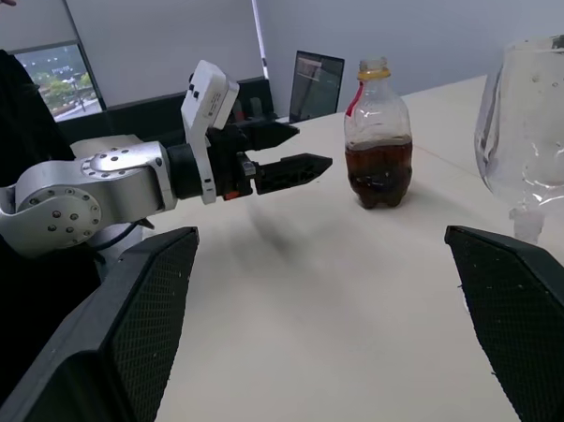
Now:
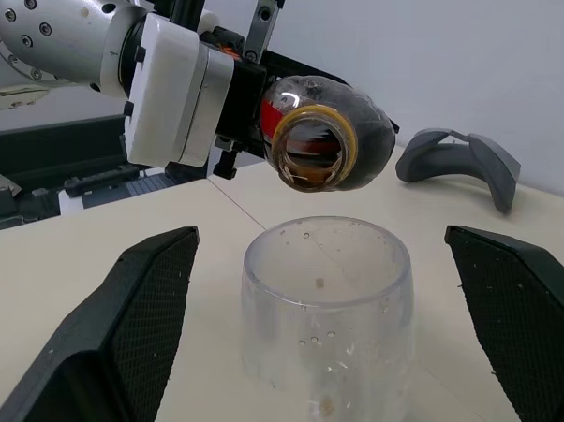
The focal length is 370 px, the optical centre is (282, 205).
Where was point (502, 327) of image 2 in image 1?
on the gripper
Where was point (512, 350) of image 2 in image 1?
on the gripper
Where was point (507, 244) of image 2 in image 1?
on the gripper
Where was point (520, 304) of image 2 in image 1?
on the gripper
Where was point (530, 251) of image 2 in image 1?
on the gripper
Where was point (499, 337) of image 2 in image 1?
on the gripper
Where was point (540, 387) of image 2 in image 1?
on the gripper
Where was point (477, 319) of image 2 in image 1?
on the gripper
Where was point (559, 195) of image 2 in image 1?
out of view
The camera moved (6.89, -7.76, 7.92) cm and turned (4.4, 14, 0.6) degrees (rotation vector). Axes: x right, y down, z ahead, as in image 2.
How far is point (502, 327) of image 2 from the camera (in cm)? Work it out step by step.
Match in image 1: it moves with the camera, so can't triangulate
Depth ≈ 7.7 cm
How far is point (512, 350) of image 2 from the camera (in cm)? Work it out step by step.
Match in image 1: it moves with the camera, so can't triangulate
Depth ≈ 7.4 cm
